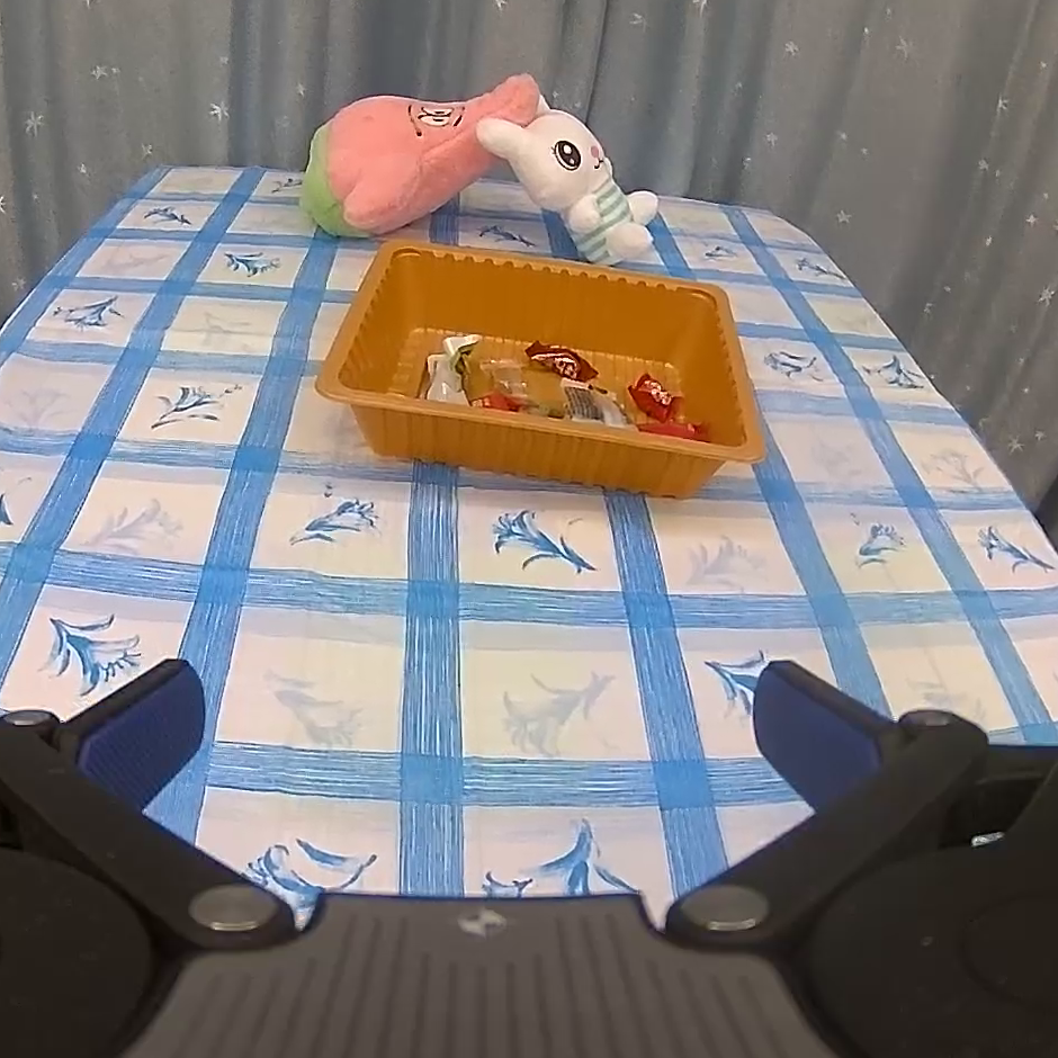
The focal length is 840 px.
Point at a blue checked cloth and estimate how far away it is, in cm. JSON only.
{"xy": [457, 584], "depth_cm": 46.6}
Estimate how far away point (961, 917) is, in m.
0.052
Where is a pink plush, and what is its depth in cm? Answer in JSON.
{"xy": [403, 161], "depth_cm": 73.7}
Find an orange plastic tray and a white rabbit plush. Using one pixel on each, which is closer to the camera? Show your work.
Orange plastic tray: pixel (391, 414), depth ≈ 50.7 cm
White rabbit plush: pixel (576, 184), depth ≈ 74.3 cm
Depths: 50.7 < 74.3
Closer: orange plastic tray
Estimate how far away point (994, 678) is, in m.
0.434
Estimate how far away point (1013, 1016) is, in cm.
4.0
